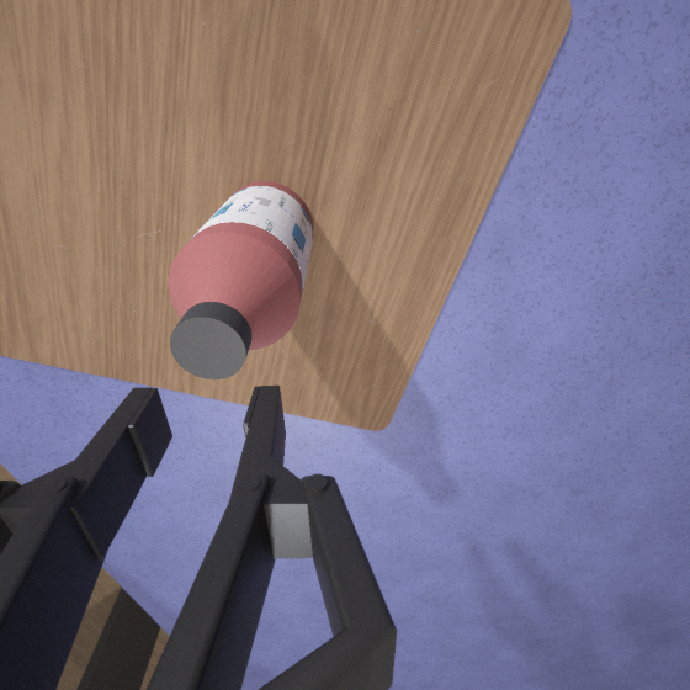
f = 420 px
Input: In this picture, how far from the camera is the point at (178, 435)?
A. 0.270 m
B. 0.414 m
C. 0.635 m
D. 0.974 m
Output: B
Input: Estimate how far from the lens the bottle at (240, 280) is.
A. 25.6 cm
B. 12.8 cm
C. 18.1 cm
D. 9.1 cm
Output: C
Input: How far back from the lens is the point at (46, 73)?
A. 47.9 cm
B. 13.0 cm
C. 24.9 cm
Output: C
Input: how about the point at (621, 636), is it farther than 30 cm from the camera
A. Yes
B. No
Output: A
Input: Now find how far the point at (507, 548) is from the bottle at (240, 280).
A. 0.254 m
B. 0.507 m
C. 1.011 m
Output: B
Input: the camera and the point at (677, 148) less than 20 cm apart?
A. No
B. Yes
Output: A
